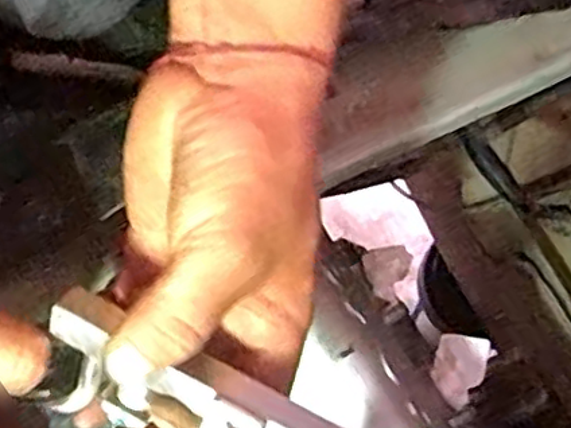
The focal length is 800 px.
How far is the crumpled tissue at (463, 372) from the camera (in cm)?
46.9
